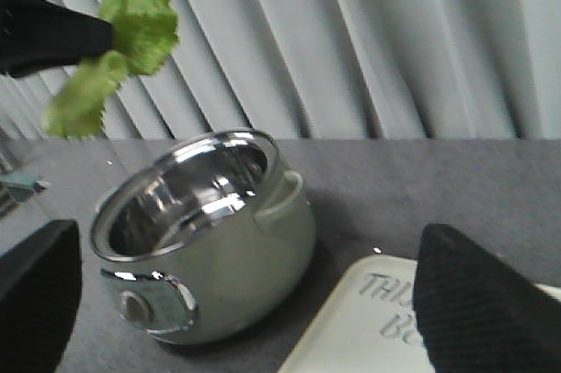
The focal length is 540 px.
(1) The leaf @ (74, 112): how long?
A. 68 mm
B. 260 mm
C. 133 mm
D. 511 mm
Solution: A
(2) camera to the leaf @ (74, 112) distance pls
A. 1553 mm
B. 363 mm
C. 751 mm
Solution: B
